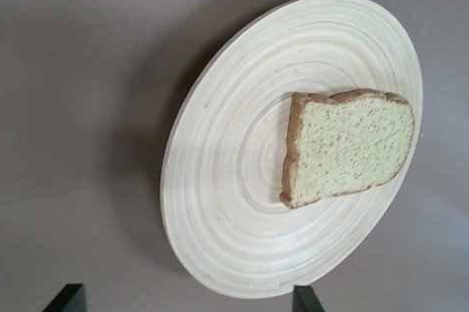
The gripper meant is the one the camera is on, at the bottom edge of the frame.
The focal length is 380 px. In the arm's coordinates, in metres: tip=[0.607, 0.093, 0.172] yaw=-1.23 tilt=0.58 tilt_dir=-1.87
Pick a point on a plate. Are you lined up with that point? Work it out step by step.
Plate: pixel (247, 246)
Spot straight below the gripper: (95, 166)
Offset right in the image ≈ 0.136 m
Offset up in the image ≈ -0.116 m
Image right, in the arm's axes = (cos(yaw), sin(yaw)) = (cos(-1.23), sin(-1.23)) = (0.334, -0.942)
Image up, in the arm's axes = (-sin(yaw), cos(yaw)) = (0.942, 0.334)
Move = offset right × image right + offset up × image up = 0.136 × (0.334, -0.942) + (-0.116) × (0.942, 0.334) = (-0.064, -0.167) m
Goal = tip + move = (0.607, 0.093) + (-0.064, -0.167) = (0.543, -0.074) m
Length of the move = √((-0.064)² + (-0.167)²) = 0.179 m
Lined up (within 0.02 m)? 0.179 ≥ 0.02, so no
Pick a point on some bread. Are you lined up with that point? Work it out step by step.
Bread: pixel (349, 139)
Spot straight below the gripper: (95, 166)
Offset right in the image ≈ 0.245 m
Offset up in the image ≈ -0.014 m (measured in the arm's xy plane; from this camera angle, the point appears above the landing spot)
Image right, in the arm's axes = (cos(yaw), sin(yaw)) = (cos(-1.23), sin(-1.23)) = (0.334, -0.942)
Image up, in the arm's axes = (-sin(yaw), cos(yaw)) = (0.942, 0.334)
Move = offset right × image right + offset up × image up = 0.245 × (0.334, -0.942) + (-0.014) × (0.942, 0.334) = (0.069, -0.235) m
Goal = tip + move = (0.607, 0.093) + (0.069, -0.235) = (0.676, -0.142) m
Length of the move = √(0.069² + (-0.235)²) = 0.245 m
Lined up (within 0.02 m)? 0.245 ≥ 0.02, so no
